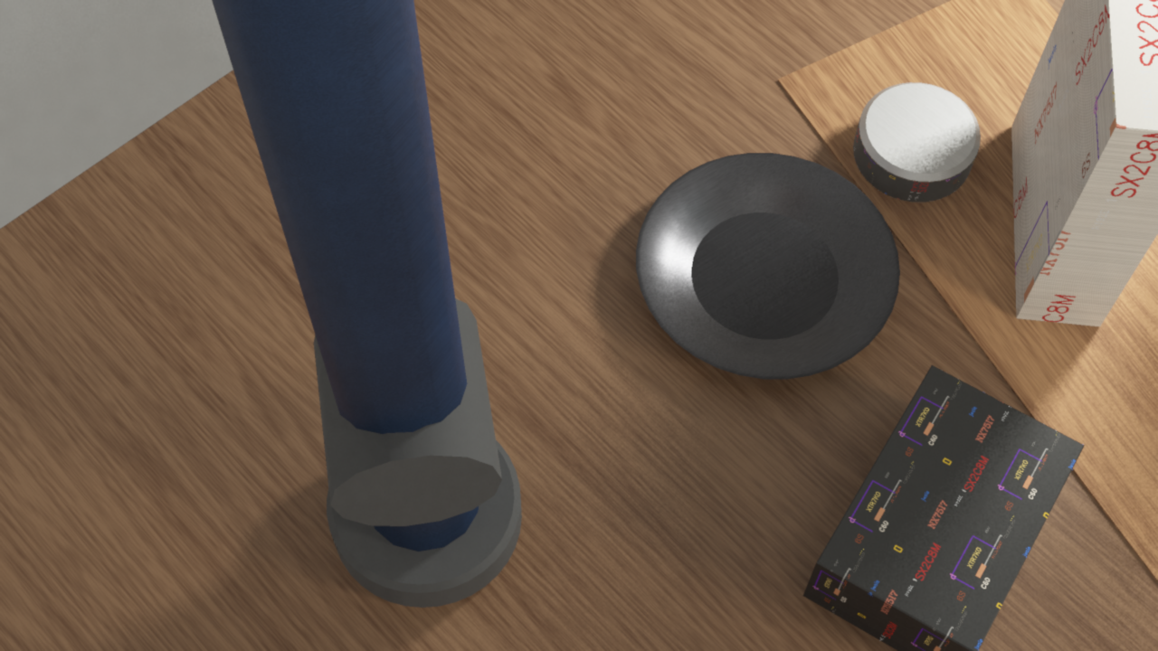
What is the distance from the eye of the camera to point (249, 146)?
115.0cm

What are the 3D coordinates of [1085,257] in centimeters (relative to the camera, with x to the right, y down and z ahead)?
(32.0, -4.3, 100.9)

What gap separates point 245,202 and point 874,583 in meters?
0.510

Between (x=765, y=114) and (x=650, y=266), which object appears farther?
(x=765, y=114)

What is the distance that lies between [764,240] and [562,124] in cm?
17.3

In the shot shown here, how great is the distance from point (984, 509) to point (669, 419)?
21.1cm

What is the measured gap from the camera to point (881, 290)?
1077 mm

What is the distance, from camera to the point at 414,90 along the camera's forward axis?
0.601 meters

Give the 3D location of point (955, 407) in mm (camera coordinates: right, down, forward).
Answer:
(233, 51, 988)

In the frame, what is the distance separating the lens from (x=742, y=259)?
43.46 inches

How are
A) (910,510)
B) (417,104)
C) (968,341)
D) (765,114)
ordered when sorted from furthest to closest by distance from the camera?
(765,114) > (968,341) > (910,510) > (417,104)

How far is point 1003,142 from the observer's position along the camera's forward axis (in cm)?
115.6

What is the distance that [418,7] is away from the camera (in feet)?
3.979

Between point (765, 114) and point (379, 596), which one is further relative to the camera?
point (765, 114)

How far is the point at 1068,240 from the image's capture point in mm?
995

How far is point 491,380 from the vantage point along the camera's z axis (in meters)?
1.062

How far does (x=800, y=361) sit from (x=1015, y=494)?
168 millimetres
